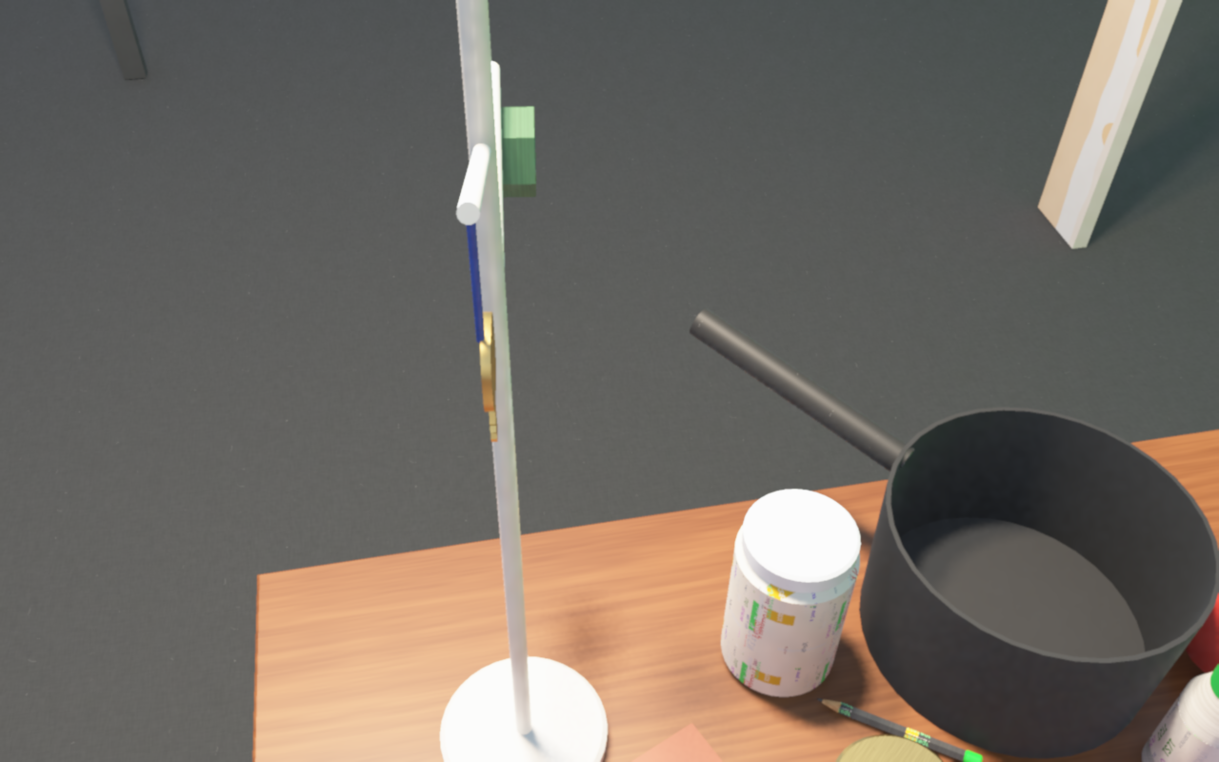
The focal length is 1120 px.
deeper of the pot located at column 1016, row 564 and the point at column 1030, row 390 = The point at column 1030, row 390.
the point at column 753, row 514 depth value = 67 cm.
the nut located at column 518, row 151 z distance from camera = 53 cm.
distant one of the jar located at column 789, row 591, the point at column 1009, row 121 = The point at column 1009, row 121.
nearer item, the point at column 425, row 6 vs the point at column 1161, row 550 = The point at column 1161, row 550.
